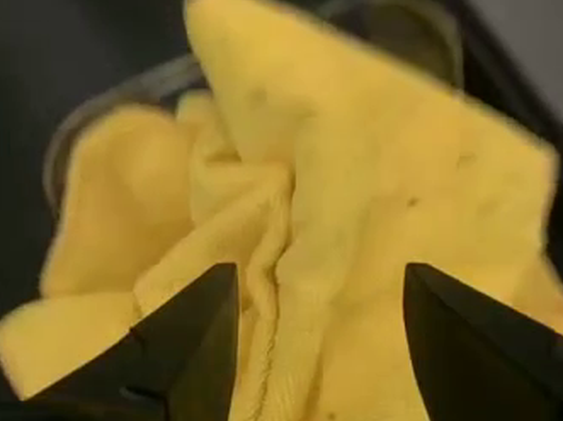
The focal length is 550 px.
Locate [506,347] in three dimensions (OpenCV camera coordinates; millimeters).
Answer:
(29, 18, 73)

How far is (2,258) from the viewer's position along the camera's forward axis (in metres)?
0.29

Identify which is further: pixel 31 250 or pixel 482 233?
pixel 31 250

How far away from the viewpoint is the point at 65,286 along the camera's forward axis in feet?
0.65

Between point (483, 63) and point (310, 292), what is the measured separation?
21.6 cm

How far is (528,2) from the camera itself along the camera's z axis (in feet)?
4.17

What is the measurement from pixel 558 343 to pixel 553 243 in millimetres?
275

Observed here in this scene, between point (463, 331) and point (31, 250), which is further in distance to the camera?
point (31, 250)

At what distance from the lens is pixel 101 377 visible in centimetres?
6.2

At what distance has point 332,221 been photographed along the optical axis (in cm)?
17.1

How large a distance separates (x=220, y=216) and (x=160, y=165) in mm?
36

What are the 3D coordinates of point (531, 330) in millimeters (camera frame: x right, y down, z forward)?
(35, 17, 79)

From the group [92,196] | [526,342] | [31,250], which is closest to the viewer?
[526,342]

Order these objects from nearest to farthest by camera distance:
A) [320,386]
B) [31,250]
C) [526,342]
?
1. [526,342]
2. [320,386]
3. [31,250]

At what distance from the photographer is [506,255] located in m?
0.18

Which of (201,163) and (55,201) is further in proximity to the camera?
(55,201)

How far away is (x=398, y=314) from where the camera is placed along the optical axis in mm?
175

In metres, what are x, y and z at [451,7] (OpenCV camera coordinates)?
(0.099, -0.118, 0.318)

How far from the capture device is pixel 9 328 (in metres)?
0.20

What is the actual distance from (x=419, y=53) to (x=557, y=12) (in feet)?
4.16

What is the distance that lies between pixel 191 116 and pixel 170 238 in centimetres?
4.7

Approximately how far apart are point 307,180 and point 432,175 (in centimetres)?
4.0

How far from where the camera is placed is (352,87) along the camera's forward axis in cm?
17.5
